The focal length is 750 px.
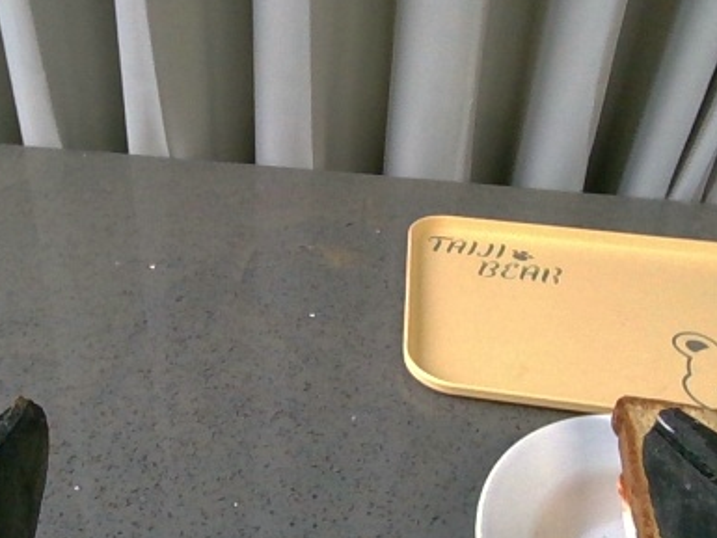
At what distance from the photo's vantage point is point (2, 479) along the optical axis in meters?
0.081

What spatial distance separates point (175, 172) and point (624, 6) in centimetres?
42.5

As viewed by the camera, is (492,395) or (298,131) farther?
(298,131)

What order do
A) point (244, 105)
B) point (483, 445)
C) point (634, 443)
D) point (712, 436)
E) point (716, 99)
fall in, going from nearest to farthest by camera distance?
point (712, 436)
point (634, 443)
point (483, 445)
point (716, 99)
point (244, 105)

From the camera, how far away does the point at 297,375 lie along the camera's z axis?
18.79 inches

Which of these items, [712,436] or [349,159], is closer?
[712,436]

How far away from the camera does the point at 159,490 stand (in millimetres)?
387

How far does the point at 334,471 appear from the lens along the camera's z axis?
41.3 cm

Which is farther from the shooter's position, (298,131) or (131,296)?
(298,131)

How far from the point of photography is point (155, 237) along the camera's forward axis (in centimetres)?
61.6

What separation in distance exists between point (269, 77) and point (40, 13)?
0.218 m

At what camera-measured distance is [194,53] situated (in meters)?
0.679

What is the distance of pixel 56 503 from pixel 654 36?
0.607 meters

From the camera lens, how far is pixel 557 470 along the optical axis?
40.2cm

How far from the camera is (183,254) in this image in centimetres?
59.5

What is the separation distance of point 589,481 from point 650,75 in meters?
0.429

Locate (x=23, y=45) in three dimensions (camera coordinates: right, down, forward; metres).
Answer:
(-0.315, -0.211, 0.667)

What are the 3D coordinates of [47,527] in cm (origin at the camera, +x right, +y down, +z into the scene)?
(-15.7, 13.1, 35.8)

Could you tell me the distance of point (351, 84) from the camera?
28.37 inches

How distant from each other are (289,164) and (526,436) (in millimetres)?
394

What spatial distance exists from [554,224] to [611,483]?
0.318 m

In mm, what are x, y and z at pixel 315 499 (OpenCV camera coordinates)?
(-23, 123, 394)

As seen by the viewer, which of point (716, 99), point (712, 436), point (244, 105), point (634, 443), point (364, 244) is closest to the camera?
point (712, 436)
